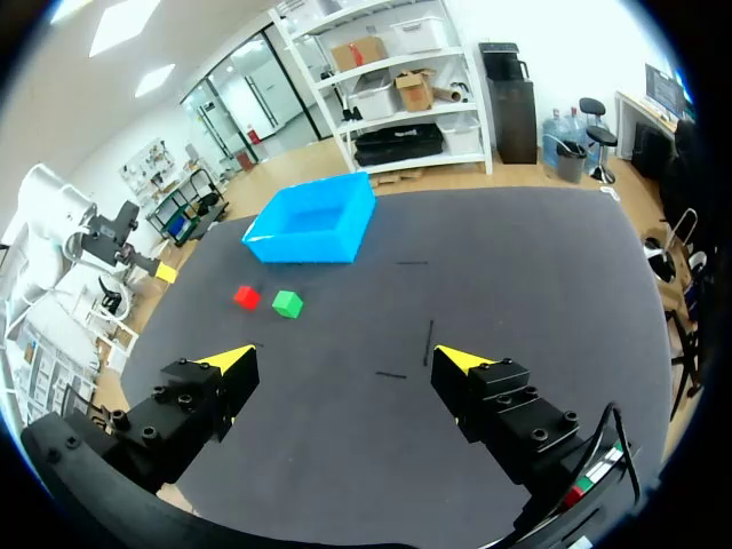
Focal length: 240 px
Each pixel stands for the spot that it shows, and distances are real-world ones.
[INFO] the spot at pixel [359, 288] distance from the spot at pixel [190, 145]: 4.92m
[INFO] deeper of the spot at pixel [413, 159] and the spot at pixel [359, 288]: the spot at pixel [413, 159]
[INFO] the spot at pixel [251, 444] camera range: 0.24m
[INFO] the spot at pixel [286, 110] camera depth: 3.21m
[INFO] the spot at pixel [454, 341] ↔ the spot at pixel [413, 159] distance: 1.76m
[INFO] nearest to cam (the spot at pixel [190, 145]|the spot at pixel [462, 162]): the spot at pixel [462, 162]
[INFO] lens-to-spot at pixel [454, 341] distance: 0.25m
